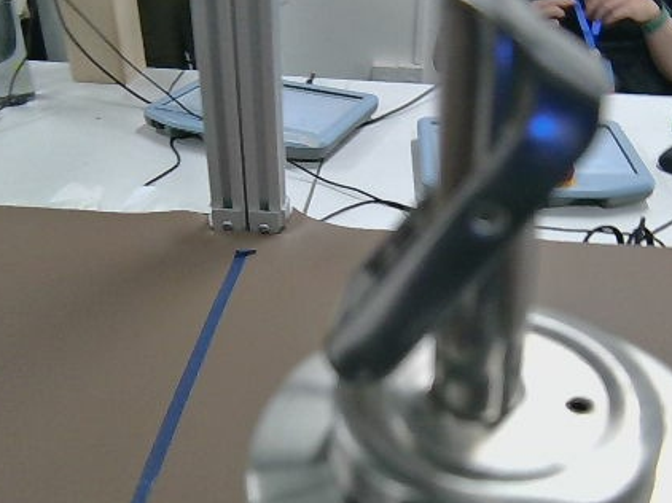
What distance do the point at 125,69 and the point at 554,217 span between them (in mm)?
792

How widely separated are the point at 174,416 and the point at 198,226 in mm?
240

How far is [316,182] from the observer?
3.230 ft

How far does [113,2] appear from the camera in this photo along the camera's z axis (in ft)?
4.09

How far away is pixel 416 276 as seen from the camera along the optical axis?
0.447 ft

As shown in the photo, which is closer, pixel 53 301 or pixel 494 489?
pixel 494 489

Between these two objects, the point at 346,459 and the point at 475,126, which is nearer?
the point at 475,126

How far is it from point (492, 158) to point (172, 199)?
2.828 feet

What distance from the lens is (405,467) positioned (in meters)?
0.14

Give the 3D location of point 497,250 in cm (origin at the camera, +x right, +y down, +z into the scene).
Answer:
(2.9, 0.0, 13.2)

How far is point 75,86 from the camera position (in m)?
1.29

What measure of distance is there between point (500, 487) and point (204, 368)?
400 mm

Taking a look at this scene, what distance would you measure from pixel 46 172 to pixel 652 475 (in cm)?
99.0

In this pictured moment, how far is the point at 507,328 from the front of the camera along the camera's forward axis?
0.14m

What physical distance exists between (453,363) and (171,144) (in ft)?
3.27

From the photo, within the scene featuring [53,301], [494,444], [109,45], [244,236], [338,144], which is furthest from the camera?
[109,45]

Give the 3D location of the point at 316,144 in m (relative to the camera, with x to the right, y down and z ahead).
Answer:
(-0.026, -0.147, 1.023)

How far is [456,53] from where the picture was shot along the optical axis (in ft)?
0.42

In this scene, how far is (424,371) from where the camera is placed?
0.17m

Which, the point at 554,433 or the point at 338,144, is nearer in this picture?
the point at 554,433

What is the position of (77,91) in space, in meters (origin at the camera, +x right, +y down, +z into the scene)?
(-0.427, -0.264, 1.272)

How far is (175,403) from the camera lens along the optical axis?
488 mm

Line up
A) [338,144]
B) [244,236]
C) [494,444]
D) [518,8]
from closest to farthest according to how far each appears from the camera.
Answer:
[518,8], [494,444], [244,236], [338,144]
